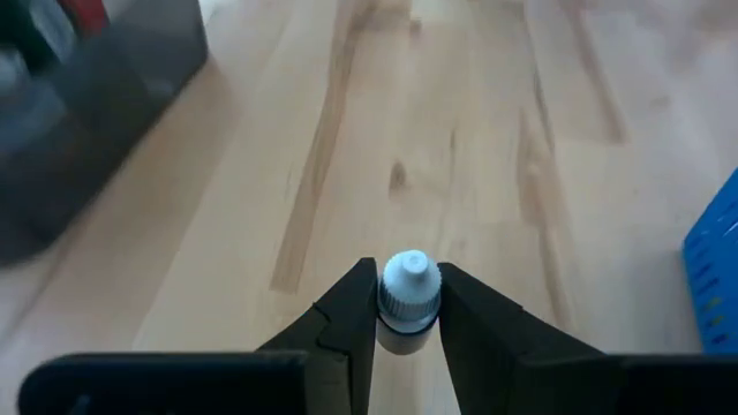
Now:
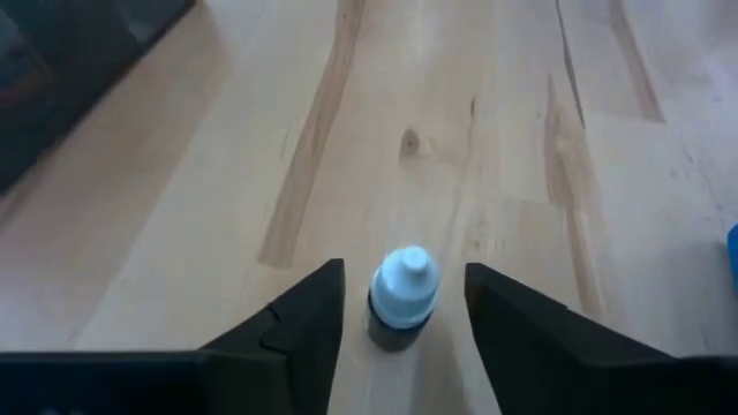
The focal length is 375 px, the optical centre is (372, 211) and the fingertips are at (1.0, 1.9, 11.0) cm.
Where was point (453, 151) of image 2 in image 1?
[436, 180]
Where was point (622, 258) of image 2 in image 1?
[589, 269]
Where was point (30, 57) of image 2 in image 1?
[74, 126]
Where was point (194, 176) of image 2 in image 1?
[211, 219]
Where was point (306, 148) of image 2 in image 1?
[307, 186]
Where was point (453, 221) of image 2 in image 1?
[438, 245]
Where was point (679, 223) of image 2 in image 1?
[641, 233]
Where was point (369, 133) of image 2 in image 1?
[362, 169]
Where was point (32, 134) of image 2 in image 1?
[75, 192]
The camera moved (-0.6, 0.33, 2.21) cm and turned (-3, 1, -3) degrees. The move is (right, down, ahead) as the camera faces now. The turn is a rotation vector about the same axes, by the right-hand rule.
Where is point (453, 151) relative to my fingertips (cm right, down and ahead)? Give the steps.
Match in image 1: (436, 180)
Lens distortion: small
With the camera's turn undone = (436, 180) rotated by (3, -1, 3) degrees = (432, 163)
Shift in x = 432 - 453 = -21 px
Pixels from centre = 432 - 372 = 60 px
Depth = (focal length * move right - pixels from centre * move ahead) / shift = (375 * (-0.6) - 60 * 2.21) / (-21) = (-225 - 132.6) / (-21) = -357.6 / (-21) = 17.0 cm
Right of the camera = (x - centre x) * depth / focal length = (453 - 372) * 17.0 / 375 = 3.7 cm
Down from the camera = (y - centre y) * depth / focal length = (151 - 211) * 17.0 / 375 = -2.7 cm
Offset = (right, down, depth) - fingertips = (3.7, -2.7, 17.0) - (1.0, 1.9, 11.0) = (2.7, -4.6, 6.0) cm
Would the fingertips close on that exact spot? no
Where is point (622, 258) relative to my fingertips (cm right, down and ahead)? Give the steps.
Match in image 1: (589, 269)
Lens distortion: small
With the camera's turn undone = (589, 269) rotated by (3, -1, 3) degrees = (576, 259)
Shift in x = 576 - 622 = -46 px
Pixels from centre = 576 - 372 = 204 px
Depth = (focal length * move right - pixels from centre * move ahead) / shift = (375 * (-0.6) - 204 * 2.21) / (-46) = (-225 - 450.84) / (-46) = -675.84 / (-46) = 14.7 cm
Right of the camera = (x - centre x) * depth / focal length = (622 - 372) * 14.7 / 375 = 9.8 cm
Down from the camera = (y - centre y) * depth / focal length = (258 - 211) * 14.7 / 375 = 1.8 cm
Offset = (right, down, depth) - fingertips = (9.8, 1.8, 14.7) - (1.0, 1.9, 11.0) = (8.8, -0.1, 3.7) cm
Would the fingertips close on that exact spot? no
